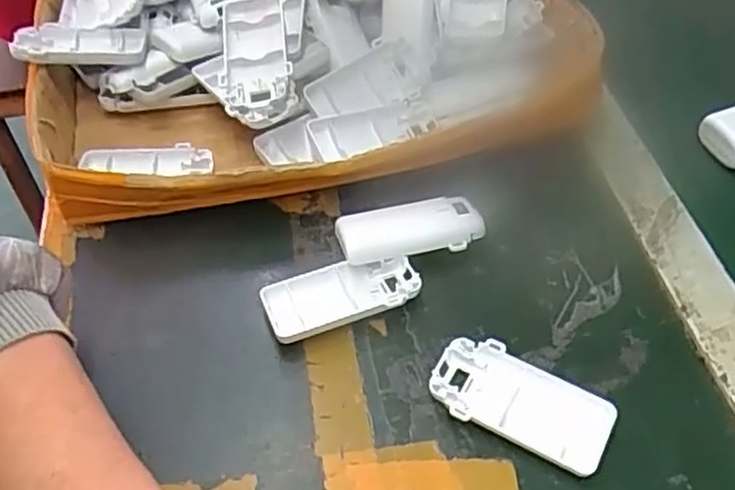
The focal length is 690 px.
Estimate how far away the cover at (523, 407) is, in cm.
38.4
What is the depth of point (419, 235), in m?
0.447
